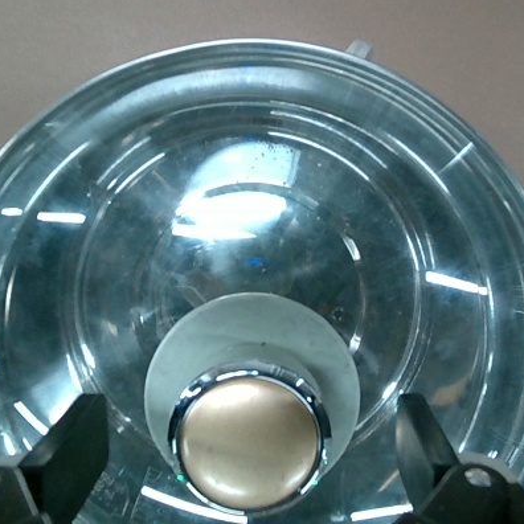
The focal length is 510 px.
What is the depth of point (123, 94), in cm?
19.5
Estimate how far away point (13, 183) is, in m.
0.195
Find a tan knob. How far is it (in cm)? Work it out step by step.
Pixel: (249, 438)
Edge pixels: (200, 490), (298, 392)
Size in the image = √((298 − 200)² + (490 − 392)²) = 139 px
True size ≈ 3.8 cm
Distance from the camera = focal length × true size ÷ size in the image = 510 × 3.8 ÷ 139 = 13.9 cm
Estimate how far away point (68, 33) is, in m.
0.314
